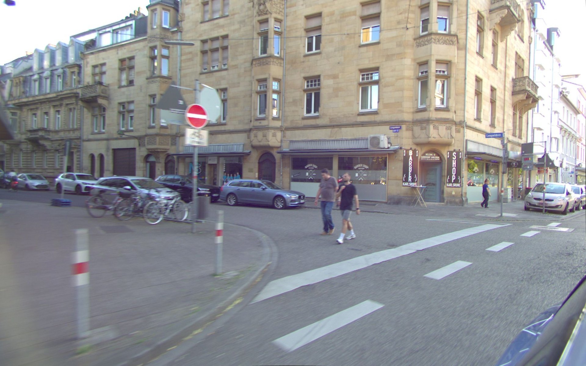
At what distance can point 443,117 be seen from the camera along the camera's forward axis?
16.1 m

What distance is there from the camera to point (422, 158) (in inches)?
674

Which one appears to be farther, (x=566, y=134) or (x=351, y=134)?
(x=566, y=134)

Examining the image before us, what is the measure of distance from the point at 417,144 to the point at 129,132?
2356 cm

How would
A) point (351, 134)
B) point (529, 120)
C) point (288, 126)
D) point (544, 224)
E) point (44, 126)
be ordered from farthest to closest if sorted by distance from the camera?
point (44, 126) → point (529, 120) → point (288, 126) → point (351, 134) → point (544, 224)

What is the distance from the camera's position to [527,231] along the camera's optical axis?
29.3ft

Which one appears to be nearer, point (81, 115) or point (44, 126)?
point (81, 115)

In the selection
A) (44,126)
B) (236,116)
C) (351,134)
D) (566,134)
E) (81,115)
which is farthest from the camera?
(566,134)

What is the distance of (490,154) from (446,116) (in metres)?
4.19

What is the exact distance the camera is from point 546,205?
15.4 m

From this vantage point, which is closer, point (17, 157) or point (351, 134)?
point (351, 134)

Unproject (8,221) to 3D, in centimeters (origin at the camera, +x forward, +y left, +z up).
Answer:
(823, 763, -109)

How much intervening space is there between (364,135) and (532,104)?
1789 centimetres

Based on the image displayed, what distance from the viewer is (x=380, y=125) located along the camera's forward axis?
17344 millimetres

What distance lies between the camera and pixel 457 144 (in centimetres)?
1716

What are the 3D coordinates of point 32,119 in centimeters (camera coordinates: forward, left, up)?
(3419, 2899, 658)

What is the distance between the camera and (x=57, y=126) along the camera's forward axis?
106ft

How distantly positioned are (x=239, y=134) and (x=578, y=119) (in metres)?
50.8

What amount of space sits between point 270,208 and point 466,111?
40.3ft

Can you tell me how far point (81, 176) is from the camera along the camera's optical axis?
80.4 ft

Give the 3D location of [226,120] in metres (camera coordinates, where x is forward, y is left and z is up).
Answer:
(22.17, 4.60, 4.16)

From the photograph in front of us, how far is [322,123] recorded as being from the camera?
1889 centimetres

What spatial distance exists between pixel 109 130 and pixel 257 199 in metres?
20.2
